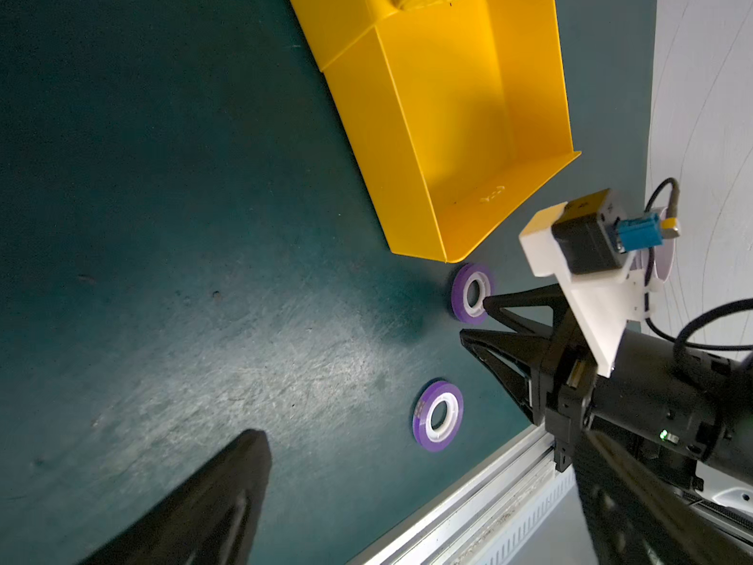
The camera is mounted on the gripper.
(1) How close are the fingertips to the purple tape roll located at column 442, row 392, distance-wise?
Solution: 7.2 in.
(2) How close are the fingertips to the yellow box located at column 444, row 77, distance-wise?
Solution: 9.6 in.
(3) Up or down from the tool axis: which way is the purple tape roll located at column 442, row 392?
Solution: Down.
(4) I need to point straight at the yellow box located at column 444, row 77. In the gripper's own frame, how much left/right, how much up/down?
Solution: 0.6 in right; 3.9 in up.
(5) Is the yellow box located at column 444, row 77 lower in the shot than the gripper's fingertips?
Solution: No.
